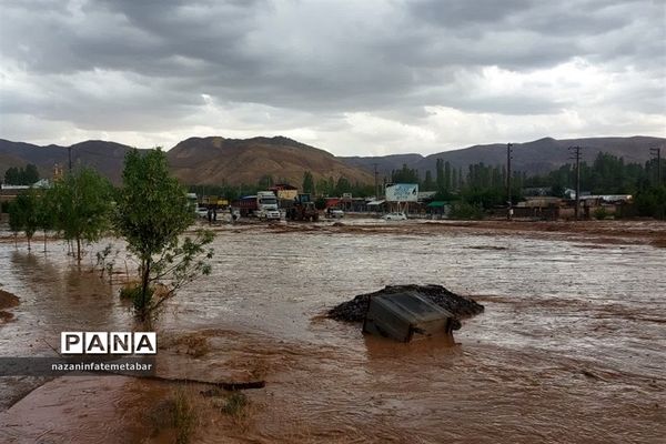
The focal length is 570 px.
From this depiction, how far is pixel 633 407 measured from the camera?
315 inches

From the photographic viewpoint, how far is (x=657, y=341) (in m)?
11.7

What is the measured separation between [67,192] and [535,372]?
22.3 metres

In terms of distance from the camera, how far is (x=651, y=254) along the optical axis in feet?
94.4

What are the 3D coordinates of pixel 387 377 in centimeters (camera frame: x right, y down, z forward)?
(91, 257, 941)

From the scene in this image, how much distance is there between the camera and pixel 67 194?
25.5 m

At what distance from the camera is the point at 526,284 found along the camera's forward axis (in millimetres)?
19469

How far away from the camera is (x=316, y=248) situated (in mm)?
34562

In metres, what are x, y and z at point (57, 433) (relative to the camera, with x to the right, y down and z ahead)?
(-3.39, 2.60, 7.02)

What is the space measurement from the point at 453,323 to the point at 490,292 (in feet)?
20.3

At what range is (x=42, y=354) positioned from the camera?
10.5 meters

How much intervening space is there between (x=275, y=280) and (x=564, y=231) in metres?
33.0

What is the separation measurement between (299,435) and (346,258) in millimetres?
21502

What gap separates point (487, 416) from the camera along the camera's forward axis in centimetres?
770

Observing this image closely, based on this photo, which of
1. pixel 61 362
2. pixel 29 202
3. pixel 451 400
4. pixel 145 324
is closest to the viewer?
pixel 451 400

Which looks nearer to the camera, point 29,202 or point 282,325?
point 282,325

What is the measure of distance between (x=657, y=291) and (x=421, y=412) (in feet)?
43.8

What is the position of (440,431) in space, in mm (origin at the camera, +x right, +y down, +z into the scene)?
(1347, 2632, 7188)

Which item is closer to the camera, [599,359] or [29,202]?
[599,359]

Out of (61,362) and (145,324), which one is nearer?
(61,362)

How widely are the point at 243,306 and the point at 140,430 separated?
8.73m

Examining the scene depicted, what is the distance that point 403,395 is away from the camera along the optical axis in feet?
28.0

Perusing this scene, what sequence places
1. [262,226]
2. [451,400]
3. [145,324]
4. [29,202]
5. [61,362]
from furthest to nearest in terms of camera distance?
[262,226]
[29,202]
[145,324]
[61,362]
[451,400]
